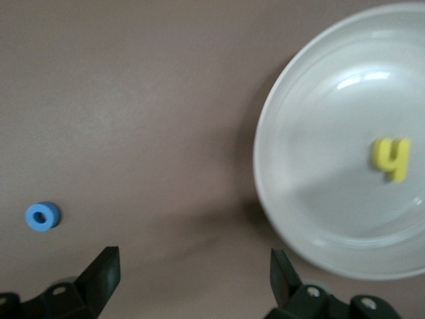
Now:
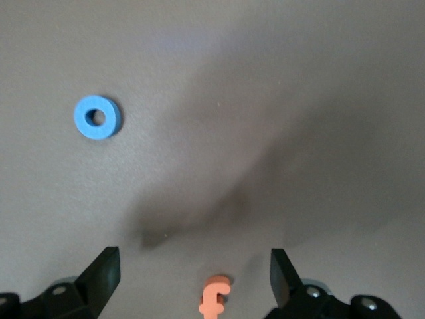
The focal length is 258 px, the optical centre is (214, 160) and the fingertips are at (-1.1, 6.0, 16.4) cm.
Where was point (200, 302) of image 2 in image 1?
out of view
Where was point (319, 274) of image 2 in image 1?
out of view
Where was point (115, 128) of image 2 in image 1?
[54, 223]
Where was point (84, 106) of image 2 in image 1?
[31, 211]
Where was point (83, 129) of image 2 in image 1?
[31, 225]
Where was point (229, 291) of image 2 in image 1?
out of view
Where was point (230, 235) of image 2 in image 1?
out of view
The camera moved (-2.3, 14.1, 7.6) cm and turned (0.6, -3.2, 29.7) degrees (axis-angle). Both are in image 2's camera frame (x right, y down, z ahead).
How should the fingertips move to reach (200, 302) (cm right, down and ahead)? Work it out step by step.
Same point in image 1: out of view, so can't triangulate
Depth ~ 17.3 cm
Right of the camera = (x - centre x) * depth / focal length = (200 - 214) * 17.3 / 258 = -0.9 cm
Down from the camera = (y - centre y) * depth / focal length = (302 - 160) * 17.3 / 258 = 9.5 cm
Offset = (right, down, depth) - fingertips = (-0.9, 9.5, 17.3) - (-1.1, 6.0, 16.4) = (0.2, 3.5, 0.9) cm
Is that point where the fingertips would close? no
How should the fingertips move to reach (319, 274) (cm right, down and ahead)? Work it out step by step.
Same point in image 1: out of view, so can't triangulate
Depth ~ 17.3 cm
Right of the camera = (x - centre x) * depth / focal length = (319 - 214) * 17.3 / 258 = 7.0 cm
Down from the camera = (y - centre y) * depth / focal length = (274 - 160) * 17.3 / 258 = 7.6 cm
Offset = (right, down, depth) - fingertips = (7.0, 7.6, 17.3) - (-1.1, 6.0, 16.4) = (8.1, 1.6, 0.9) cm
Is that point where the fingertips would close? no
